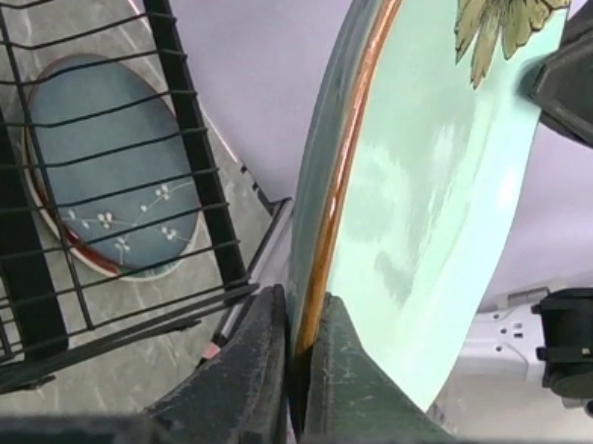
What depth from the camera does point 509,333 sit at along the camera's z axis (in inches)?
23.55

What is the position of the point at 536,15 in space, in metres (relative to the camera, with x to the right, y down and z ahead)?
(0.083, -0.072, 0.222)

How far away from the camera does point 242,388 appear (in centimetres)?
8.8

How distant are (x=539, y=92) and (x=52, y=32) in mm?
545

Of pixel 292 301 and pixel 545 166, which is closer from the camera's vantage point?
pixel 292 301

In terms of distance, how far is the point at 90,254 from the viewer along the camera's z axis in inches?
22.73

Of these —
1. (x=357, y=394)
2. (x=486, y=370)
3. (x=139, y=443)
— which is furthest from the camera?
(x=486, y=370)

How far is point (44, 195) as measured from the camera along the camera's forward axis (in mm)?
550

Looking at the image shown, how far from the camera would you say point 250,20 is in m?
0.79

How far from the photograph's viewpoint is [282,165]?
0.91 metres

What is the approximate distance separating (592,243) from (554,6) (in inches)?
28.35

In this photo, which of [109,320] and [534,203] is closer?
[109,320]

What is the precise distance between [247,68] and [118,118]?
0.23m

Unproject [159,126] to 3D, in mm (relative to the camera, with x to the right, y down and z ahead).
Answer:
(-145, -102, 709)

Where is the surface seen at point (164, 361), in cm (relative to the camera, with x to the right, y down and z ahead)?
(-13.0, 13.9, 65.6)

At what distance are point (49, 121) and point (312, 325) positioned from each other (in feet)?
1.69

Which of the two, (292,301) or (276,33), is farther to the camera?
(276,33)

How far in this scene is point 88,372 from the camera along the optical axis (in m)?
0.58

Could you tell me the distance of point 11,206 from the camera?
1.651 ft

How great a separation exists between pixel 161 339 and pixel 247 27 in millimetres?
386

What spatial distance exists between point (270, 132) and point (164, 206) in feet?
0.81

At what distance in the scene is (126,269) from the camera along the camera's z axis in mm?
607

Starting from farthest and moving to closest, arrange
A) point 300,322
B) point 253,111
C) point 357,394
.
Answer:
point 253,111 → point 300,322 → point 357,394
